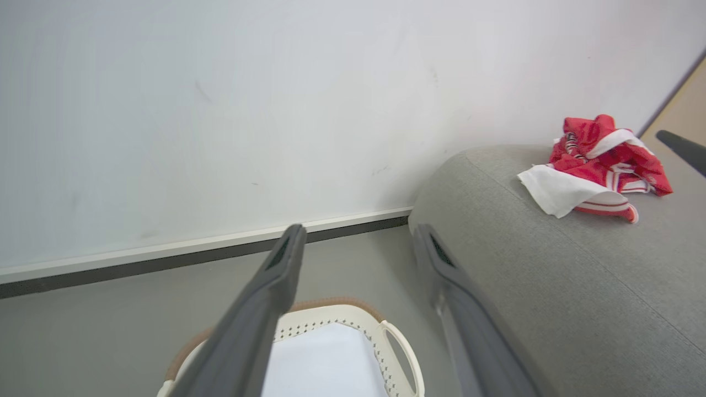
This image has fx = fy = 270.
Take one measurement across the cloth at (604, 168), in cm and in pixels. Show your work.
Physical size ≈ 15.8 cm
Edge pixels: (554, 216), (637, 137)
Size in pixels = √((637 - 554)² + (216 - 137)²) = 115 px
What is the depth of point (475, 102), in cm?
65.0
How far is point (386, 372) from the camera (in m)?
0.41
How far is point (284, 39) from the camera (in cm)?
39.7
